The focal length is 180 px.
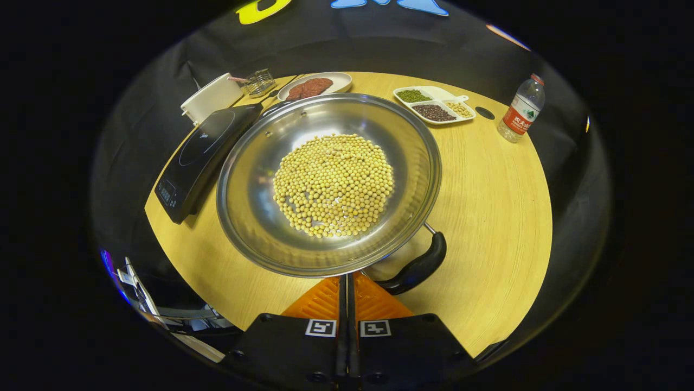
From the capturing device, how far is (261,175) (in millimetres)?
221

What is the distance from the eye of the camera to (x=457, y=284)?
0.156m

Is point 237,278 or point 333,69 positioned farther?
point 333,69

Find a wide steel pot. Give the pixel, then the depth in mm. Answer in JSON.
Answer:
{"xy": [255, 218], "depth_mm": 186}

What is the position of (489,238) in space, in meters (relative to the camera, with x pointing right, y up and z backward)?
(0.191, -0.059, -0.171)

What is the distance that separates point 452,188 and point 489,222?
0.262ft

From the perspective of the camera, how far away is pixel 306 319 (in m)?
0.066

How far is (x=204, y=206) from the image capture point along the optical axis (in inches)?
10.60

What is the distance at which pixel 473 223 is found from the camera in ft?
0.612

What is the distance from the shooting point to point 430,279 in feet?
0.548

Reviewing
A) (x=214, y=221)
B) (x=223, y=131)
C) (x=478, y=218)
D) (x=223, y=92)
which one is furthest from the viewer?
(x=223, y=92)

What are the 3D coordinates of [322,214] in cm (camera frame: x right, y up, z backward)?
(-2.9, -2.0, -20.0)

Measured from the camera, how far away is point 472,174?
21.8 cm

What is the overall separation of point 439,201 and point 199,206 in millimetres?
443

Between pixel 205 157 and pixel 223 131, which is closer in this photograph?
pixel 205 157

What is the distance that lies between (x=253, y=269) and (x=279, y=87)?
2.090ft

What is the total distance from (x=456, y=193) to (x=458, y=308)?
0.177 metres

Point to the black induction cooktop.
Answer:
(200, 152)

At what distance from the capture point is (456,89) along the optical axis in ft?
1.116
